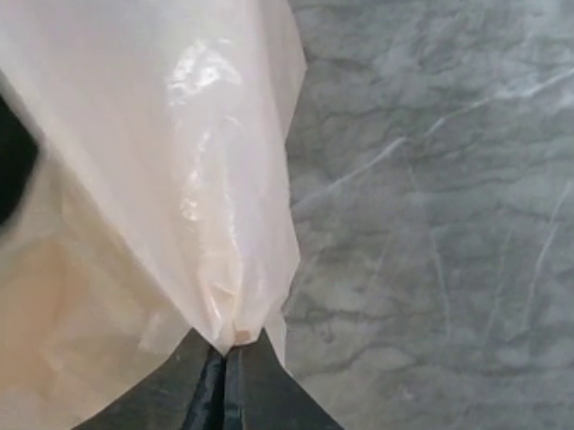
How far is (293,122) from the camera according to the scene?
0.826 ft

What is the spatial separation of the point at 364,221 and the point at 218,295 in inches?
4.60

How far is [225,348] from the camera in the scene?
0.375 feet

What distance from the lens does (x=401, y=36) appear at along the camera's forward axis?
0.244 meters

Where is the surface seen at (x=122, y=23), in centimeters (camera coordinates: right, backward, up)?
(-3.7, -15.2, 4.3)

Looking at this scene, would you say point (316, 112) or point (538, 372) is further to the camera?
point (316, 112)

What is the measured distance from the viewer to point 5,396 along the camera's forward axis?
22.6 cm

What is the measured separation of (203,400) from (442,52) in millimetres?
181

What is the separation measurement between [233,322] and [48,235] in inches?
4.79

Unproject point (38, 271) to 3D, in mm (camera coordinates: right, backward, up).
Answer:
(-85, -226, -19)

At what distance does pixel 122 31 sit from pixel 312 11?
12.0 centimetres

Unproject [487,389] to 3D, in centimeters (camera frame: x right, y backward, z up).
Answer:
(6.4, -21.7, -5.6)

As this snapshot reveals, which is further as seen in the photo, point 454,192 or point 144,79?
point 454,192

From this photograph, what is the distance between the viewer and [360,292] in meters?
0.234

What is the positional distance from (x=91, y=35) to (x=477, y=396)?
15.9 centimetres

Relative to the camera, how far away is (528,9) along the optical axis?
9.15 inches

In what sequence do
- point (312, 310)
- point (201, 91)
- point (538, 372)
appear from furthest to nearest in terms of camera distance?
point (312, 310) → point (538, 372) → point (201, 91)

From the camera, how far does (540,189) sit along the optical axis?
22.2cm

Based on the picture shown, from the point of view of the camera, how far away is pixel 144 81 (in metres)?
0.149

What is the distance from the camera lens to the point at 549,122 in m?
0.225

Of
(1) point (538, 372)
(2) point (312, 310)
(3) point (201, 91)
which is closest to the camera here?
(3) point (201, 91)

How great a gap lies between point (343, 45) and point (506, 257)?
9.6 centimetres

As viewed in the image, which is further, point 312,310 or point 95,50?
point 312,310
